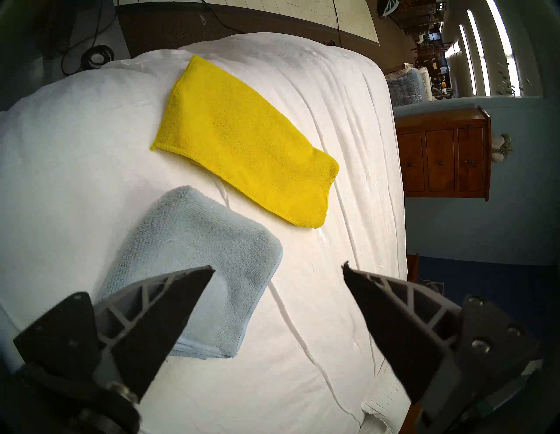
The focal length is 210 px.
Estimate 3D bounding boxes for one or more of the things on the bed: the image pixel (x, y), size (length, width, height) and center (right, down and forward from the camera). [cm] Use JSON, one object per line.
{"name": "yellow towel", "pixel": [212, 118], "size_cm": [26.1, 12.6, 1.7], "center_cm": [-0.9, -7.5, 26.7]}

